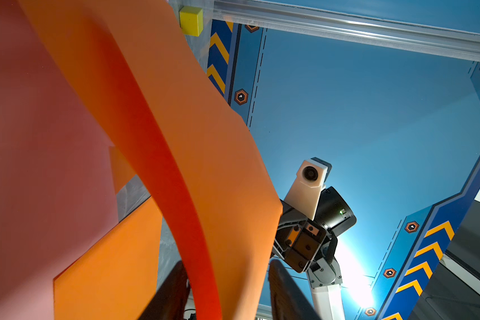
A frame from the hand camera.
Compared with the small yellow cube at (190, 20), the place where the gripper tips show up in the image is lower.
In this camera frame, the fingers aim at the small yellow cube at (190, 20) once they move up.
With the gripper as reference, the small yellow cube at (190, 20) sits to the left.
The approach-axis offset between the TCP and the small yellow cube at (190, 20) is 11.7 inches.
